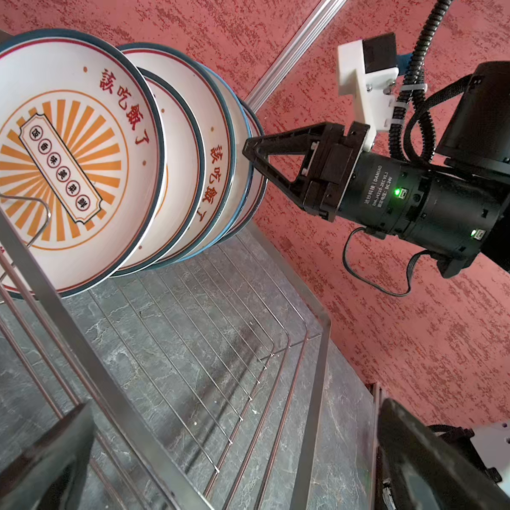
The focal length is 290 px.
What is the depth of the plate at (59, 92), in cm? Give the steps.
Real size ≈ 17.1 cm
Edge pixels: (5, 42), (138, 243)
Size in pixels = √((138 - 5)² + (243 - 42)²) = 241 px
Depth = focal length · real size / size in pixels = 290 · 17.1 / 241 = 20.6 cm
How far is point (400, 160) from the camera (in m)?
0.249
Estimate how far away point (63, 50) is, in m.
0.208
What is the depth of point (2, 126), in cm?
21.8
